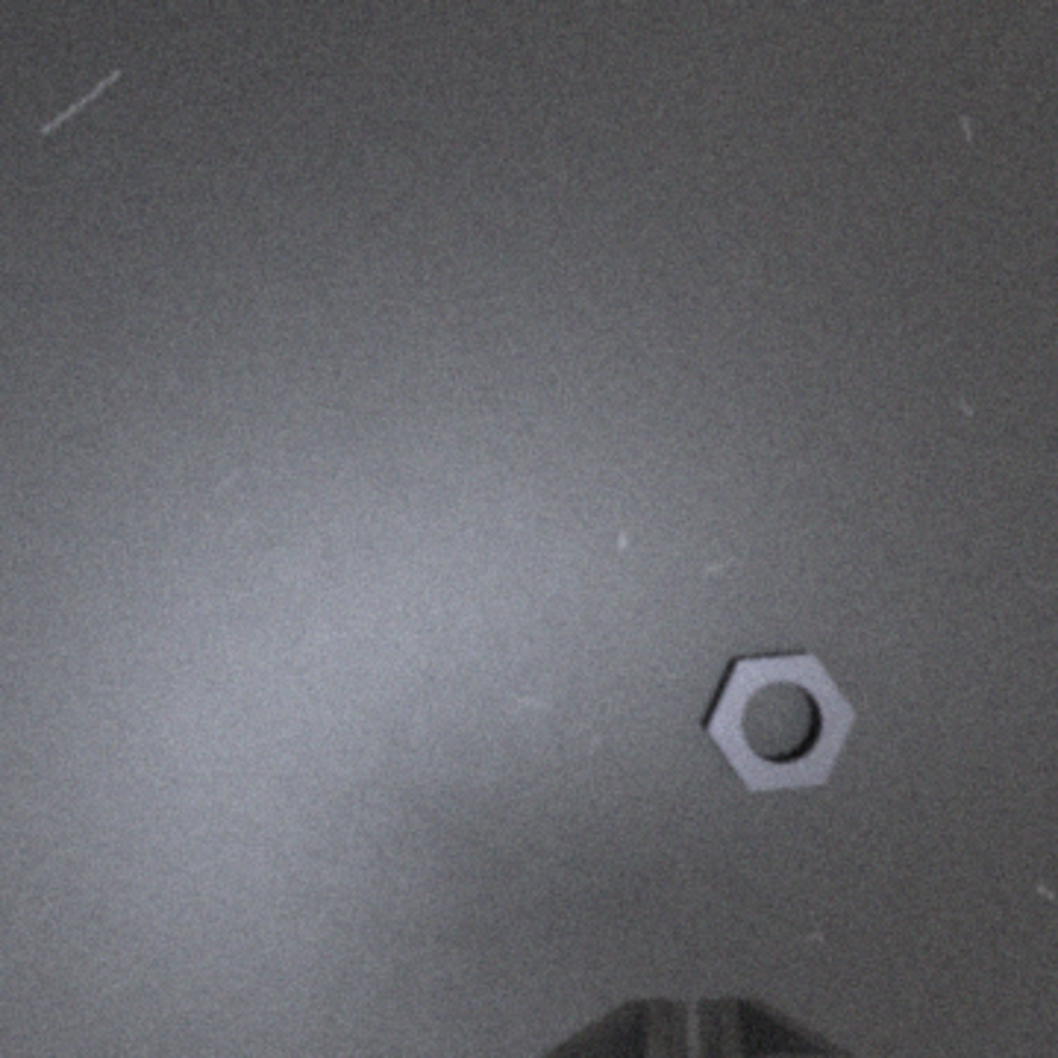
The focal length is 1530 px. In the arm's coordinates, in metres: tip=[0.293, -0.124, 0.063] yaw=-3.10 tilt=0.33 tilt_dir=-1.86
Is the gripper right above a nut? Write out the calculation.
Nut: pixel (815, 742)
Spot straight below the gripper: (615, 820)
Offset right in the picture ≈ 0.030 m
Offset up in the picture ≈ 0.012 m
Picture right, in the arm's axes = (cos(yaw), sin(yaw)) = (cos(-3.10), sin(-3.10)) = (-0.999, -0.042)
Picture up, in the arm's axes = (-sin(yaw), cos(yaw)) = (0.042, -0.999)
Move = offset right · picture right + offset up · picture up = 0.030 · (-0.999, -0.042) + 0.012 · (0.042, -0.999) = (-0.029, -0.013) m
New position = tip + move = (0.293, -0.124) + (-0.029, -0.013) = (0.264, -0.137) m
Distance to move = √((-0.029)² + (-0.013)²) = 0.032 m
Lined up (within 0.02 m)? 0.032 ≥ 0.02, so no
